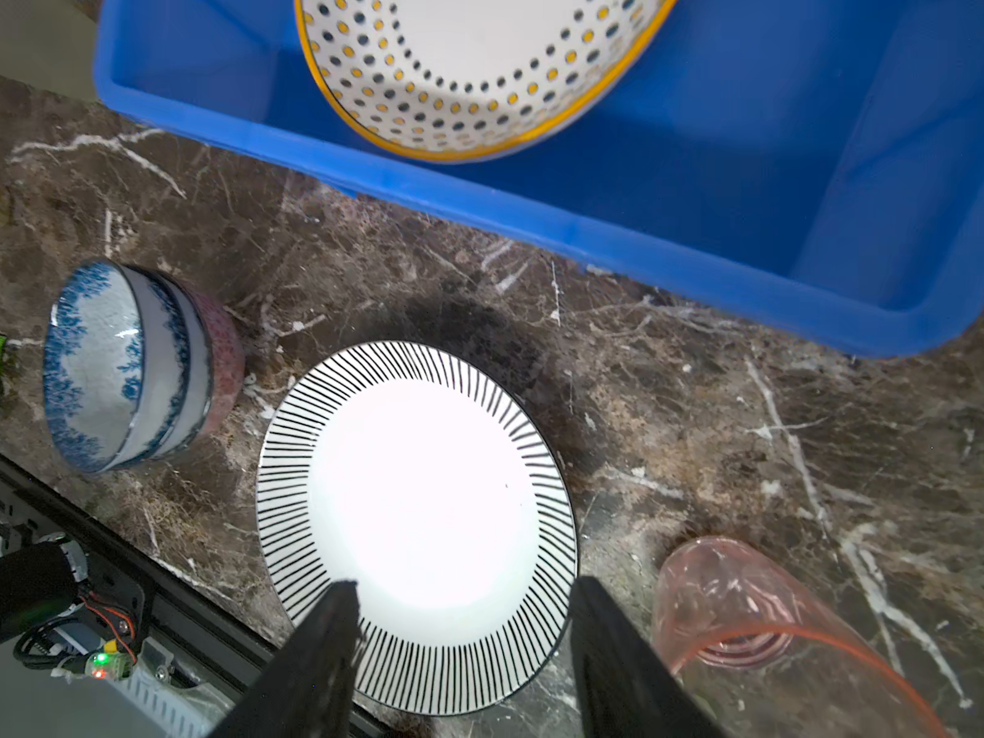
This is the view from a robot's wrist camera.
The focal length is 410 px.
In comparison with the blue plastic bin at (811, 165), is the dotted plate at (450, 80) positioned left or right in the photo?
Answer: left
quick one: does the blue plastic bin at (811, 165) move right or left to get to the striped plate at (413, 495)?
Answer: left
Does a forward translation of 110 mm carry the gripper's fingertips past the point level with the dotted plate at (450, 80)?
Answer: no
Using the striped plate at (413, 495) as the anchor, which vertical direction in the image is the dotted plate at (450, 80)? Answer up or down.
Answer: up
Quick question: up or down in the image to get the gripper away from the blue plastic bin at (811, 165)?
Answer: down
